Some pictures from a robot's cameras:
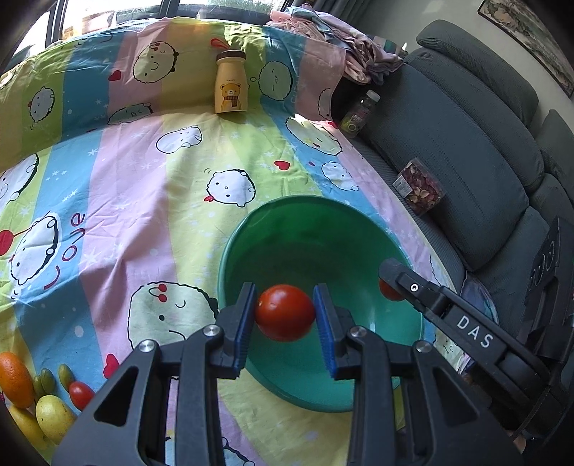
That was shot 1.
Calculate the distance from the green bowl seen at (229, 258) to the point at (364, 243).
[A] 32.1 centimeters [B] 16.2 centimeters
B
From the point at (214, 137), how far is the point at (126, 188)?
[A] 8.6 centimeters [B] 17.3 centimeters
B
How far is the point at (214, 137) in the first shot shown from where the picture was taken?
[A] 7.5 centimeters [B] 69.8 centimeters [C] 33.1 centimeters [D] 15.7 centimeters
C
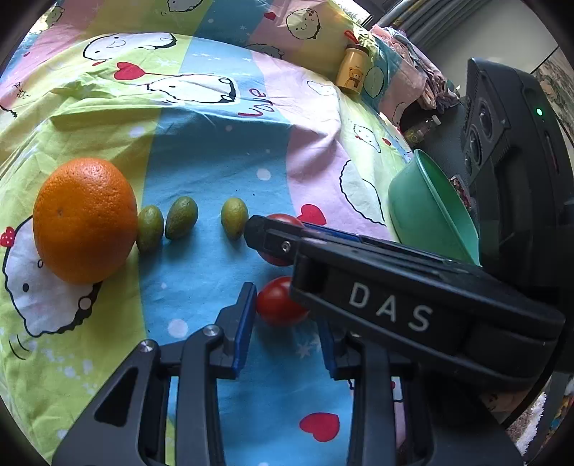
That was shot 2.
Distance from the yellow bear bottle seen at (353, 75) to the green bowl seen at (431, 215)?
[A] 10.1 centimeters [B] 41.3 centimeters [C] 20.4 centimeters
B
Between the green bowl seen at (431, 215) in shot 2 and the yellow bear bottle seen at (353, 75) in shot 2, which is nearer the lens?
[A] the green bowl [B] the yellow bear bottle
A
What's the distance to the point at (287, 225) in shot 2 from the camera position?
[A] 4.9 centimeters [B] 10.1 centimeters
B
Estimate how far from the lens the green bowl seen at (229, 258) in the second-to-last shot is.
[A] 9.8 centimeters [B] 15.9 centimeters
B
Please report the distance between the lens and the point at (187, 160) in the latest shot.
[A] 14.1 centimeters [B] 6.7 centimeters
A
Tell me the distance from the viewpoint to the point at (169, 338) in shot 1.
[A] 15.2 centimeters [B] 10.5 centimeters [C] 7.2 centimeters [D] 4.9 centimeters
A
